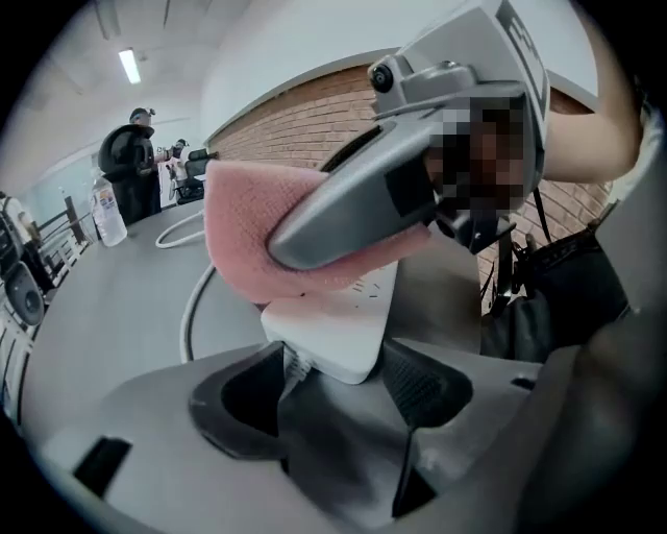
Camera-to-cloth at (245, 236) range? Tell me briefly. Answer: The depth of the cloth at (245, 236) is 8.5 cm.
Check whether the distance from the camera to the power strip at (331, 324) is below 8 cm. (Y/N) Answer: N
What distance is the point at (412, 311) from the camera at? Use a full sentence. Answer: The picture puts the point at (412, 311) at a depth of 15.3 cm.
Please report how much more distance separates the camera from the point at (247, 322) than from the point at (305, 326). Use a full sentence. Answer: In this image, the point at (247, 322) is behind the point at (305, 326) by roughly 2.7 cm.
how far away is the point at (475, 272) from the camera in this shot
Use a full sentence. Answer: The range from the camera to the point at (475, 272) is 22.5 cm.
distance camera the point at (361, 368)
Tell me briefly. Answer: The point at (361, 368) sits 8.1 cm from the camera.
